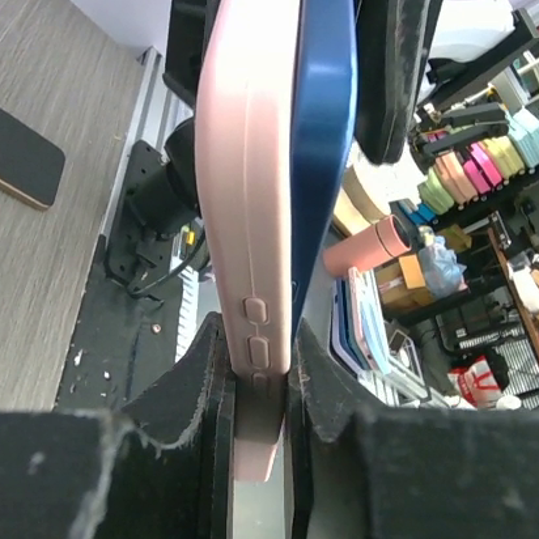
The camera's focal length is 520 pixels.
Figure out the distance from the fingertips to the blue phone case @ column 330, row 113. 8.6 cm
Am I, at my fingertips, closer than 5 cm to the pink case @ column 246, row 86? no
